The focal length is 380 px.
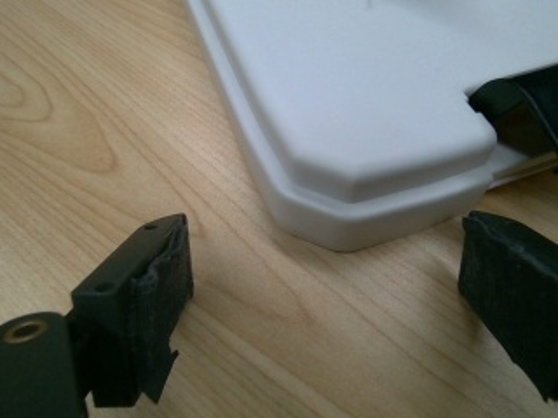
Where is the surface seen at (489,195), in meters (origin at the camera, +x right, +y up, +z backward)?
(0.069, 0.004, -0.121)

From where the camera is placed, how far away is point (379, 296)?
0.104 meters

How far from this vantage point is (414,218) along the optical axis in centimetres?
10.3

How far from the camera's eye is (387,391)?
0.305 feet

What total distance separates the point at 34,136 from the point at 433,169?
0.131 metres

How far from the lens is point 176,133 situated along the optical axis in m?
0.133

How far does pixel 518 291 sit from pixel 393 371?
0.040 metres

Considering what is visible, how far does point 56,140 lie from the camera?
5.24 inches

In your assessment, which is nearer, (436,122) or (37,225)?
(436,122)

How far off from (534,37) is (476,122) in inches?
1.65

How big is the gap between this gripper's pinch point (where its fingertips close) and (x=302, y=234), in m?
0.008

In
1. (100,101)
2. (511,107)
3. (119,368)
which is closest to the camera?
(119,368)

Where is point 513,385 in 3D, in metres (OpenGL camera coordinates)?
(0.059, -0.045, -0.093)

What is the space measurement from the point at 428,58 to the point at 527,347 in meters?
0.078

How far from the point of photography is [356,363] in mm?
96

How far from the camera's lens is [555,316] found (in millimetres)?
60

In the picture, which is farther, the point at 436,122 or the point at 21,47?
the point at 21,47

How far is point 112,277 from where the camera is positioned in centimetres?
6.4

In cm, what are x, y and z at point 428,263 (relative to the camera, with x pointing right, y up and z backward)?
(4.4, -1.6, -10.9)

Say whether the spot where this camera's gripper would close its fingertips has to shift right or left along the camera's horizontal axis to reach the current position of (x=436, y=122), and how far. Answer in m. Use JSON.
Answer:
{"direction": "right", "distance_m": 0.026}

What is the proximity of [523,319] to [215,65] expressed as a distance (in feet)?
0.359

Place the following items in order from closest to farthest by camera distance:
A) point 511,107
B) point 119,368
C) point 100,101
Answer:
point 119,368 → point 511,107 → point 100,101

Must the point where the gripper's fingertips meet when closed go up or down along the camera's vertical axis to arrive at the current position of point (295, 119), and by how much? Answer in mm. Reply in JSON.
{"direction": "up", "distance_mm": 29}

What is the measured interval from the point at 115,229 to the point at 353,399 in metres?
0.082

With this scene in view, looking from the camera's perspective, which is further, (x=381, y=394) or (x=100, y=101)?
(x=100, y=101)

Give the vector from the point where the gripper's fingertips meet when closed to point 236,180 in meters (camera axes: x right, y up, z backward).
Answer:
(-0.027, 0.016, -0.011)

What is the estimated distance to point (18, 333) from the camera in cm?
5.9
